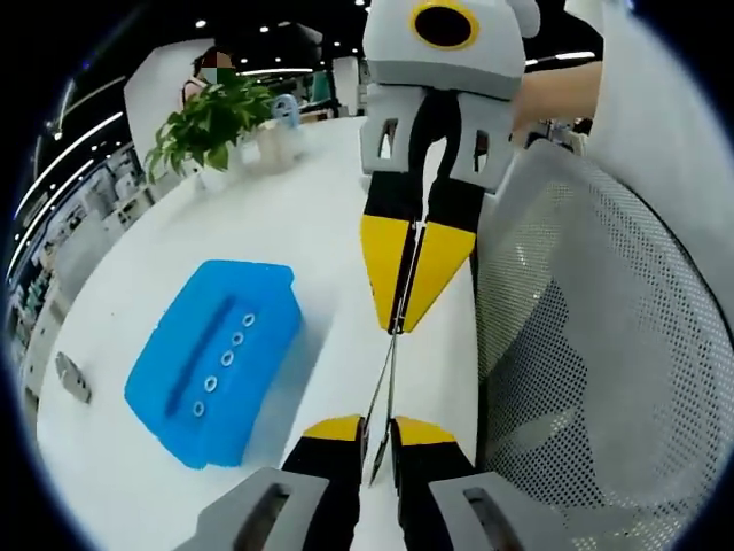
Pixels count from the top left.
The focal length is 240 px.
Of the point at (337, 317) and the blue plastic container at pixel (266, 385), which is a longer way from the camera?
The point at (337, 317), I'd say.
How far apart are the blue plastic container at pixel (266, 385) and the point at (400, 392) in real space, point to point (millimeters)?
~105 mm
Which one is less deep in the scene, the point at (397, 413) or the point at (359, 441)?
The point at (359, 441) is closer.
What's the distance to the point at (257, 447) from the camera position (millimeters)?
Its depth is about 140 mm.
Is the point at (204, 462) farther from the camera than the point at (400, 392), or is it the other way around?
The more distant is the point at (400, 392).
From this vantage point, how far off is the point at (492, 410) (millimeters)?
Around 175 mm.
